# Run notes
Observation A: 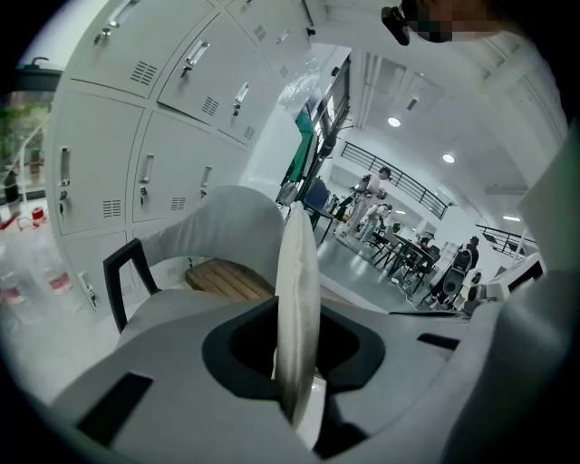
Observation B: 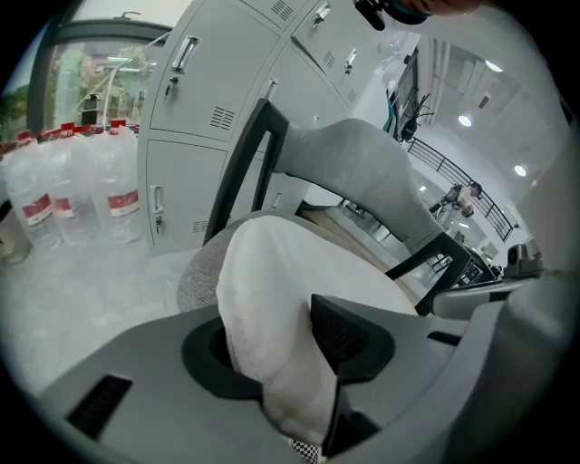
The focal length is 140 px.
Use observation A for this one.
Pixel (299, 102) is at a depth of 0.95 metres.
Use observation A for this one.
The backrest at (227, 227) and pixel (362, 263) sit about 2.31 metres from each other.
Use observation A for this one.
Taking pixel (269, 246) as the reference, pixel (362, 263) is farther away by 1.67 metres.
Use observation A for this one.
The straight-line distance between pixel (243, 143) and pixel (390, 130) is 6.31 metres.
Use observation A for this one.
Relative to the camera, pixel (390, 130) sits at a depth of 3.92 metres.
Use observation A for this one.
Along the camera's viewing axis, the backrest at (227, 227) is 0.45 metres out.
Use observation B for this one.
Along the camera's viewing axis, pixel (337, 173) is 0.40 metres out.
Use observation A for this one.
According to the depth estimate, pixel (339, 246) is 2.44 metres from the camera.
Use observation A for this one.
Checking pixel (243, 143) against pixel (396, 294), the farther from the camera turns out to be pixel (396, 294).
